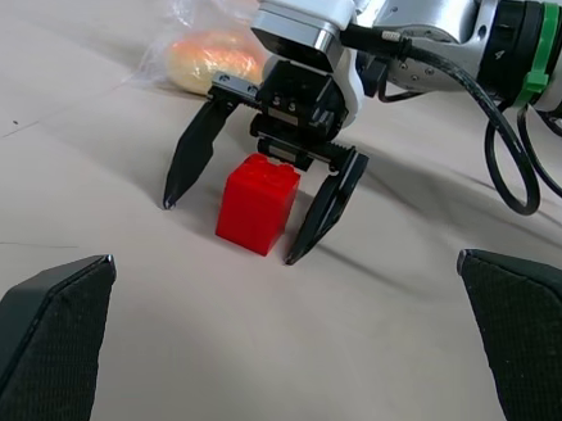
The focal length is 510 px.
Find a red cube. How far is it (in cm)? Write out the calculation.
Location: (259, 193)
Endpoints: (240, 243), (271, 162)
Apparent span = √((271 - 240)² + (243 - 162)²) = 87 px
True span ≈ 4.7 cm
Distance from the camera = focal length · true span / apparent span = 510 · 4.7 / 87 = 27.6 cm
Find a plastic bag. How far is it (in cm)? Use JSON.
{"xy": [205, 39], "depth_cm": 42.3}
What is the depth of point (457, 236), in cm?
33.2
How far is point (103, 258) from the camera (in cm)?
10.0
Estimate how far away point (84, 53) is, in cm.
45.9
